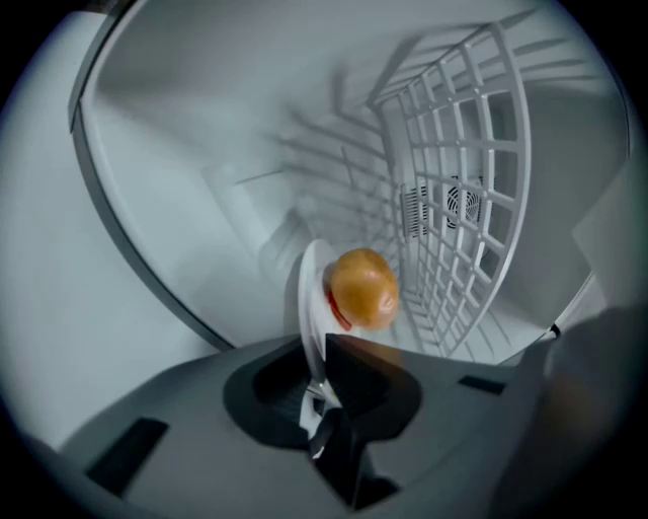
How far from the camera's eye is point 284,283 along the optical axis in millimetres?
112

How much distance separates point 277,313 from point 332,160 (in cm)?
20.2

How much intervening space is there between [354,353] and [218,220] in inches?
3.84

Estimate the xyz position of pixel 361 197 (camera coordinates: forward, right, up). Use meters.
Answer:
(0.219, 0.058, 0.096)

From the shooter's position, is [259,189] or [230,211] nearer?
[230,211]

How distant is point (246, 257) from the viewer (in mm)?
80

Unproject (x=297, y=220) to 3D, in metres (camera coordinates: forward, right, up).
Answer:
(0.171, -0.031, 0.046)

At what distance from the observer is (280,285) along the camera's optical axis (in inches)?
4.24

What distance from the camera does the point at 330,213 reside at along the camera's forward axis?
0.235m

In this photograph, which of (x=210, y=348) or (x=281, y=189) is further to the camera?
(x=281, y=189)

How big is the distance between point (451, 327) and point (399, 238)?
0.542 ft

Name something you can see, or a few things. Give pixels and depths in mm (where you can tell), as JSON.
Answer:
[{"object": "white round plate", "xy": [307, 297]}, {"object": "golden-brown bun", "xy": [363, 288], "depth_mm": 121}]

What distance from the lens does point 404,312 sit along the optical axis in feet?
0.919

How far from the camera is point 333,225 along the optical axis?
0.808 feet

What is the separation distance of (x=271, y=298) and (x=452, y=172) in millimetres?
296

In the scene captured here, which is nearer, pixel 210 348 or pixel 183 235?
pixel 183 235

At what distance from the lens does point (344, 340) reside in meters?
0.090

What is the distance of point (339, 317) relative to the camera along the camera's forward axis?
138 mm
